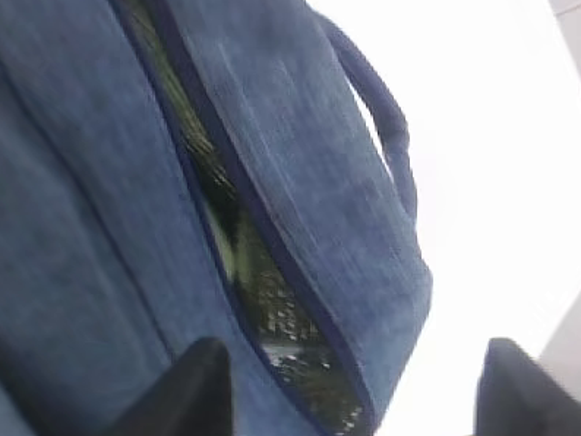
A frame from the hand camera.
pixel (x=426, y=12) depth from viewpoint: 57 cm
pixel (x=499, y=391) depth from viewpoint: 10 cm
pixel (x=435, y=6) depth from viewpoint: 58 cm
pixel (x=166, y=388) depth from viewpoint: 10 cm
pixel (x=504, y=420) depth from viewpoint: 10 cm
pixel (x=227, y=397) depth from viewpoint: 11 cm
